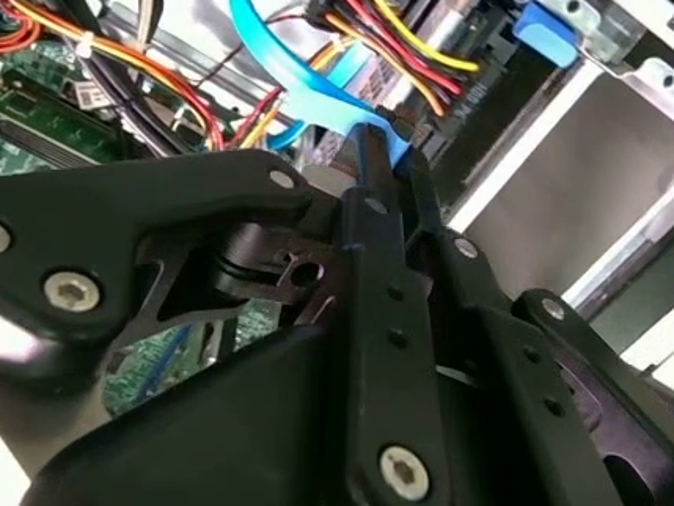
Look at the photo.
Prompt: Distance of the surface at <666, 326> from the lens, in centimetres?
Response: 42.2 centimetres

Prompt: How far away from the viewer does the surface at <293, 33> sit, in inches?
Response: 12.2 inches

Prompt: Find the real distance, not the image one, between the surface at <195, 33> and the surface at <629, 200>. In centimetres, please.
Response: 21.9 centimetres

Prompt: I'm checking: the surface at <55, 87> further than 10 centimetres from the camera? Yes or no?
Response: yes

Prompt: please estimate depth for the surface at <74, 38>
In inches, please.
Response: 8.3 inches

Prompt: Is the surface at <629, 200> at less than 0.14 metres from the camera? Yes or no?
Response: no

